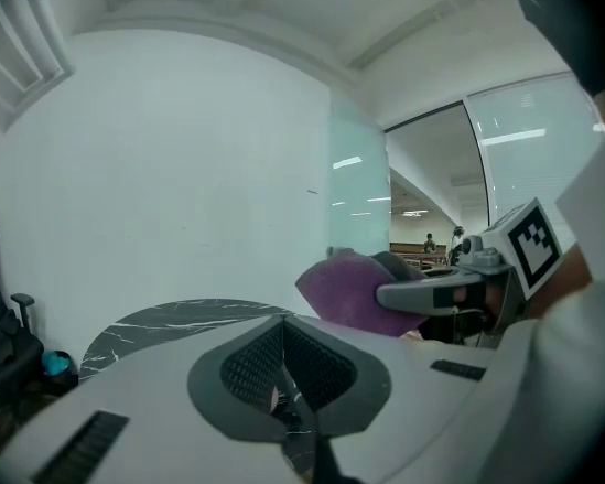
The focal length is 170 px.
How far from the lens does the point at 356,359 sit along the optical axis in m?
0.061

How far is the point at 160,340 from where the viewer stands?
14.01 inches

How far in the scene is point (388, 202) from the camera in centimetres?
159.9

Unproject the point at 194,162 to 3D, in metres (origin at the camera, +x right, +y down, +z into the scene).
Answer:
(-0.561, -0.422, 0.716)

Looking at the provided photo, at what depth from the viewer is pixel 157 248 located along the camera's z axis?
2.077ft

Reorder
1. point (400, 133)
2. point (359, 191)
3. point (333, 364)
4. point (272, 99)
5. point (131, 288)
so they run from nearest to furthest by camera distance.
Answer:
point (333, 364), point (131, 288), point (272, 99), point (359, 191), point (400, 133)

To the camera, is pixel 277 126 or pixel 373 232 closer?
pixel 277 126

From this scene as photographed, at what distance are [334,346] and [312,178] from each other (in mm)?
1158

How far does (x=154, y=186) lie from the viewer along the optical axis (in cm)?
61.4

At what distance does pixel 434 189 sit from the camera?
9.094 feet

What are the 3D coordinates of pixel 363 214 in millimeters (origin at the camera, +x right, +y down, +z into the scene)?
(516, -231, 1379)

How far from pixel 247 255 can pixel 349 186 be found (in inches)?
37.71

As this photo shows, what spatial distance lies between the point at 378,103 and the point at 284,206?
5.760 ft

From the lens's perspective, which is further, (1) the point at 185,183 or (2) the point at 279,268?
(2) the point at 279,268

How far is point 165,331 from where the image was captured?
405 mm

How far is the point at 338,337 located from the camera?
3.07 inches

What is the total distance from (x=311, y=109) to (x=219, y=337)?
1505 mm

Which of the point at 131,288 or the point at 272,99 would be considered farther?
the point at 272,99

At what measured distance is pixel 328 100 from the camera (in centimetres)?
120.1

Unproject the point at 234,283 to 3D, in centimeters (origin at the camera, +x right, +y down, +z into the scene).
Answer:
(-36.9, 23.2, 84.7)

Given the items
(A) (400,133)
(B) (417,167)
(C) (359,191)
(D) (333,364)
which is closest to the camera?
(D) (333,364)

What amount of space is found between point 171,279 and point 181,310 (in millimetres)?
201

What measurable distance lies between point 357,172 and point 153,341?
5.339ft
